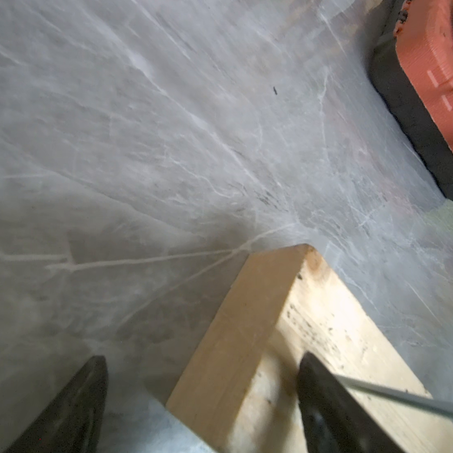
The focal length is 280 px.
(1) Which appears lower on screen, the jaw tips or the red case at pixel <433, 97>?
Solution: The jaw tips are lower in the image.
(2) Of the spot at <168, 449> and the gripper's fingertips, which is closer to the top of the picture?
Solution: The gripper's fingertips are nearer the top of the picture than the spot at <168, 449>.
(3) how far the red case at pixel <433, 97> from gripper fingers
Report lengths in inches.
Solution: The red case at pixel <433, 97> is located 12.4 in from the end effector's fingertips.
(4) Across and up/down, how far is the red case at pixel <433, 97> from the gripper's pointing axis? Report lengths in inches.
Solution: Aligning the claw with the red case at pixel <433, 97> in gripper coordinates takes 8.7 in to the right and 2.5 in up.
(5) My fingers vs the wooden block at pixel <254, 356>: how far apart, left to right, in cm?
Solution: Measured sideways from the fingers, the position of the wooden block at pixel <254, 356> is 1.9 cm to the right.
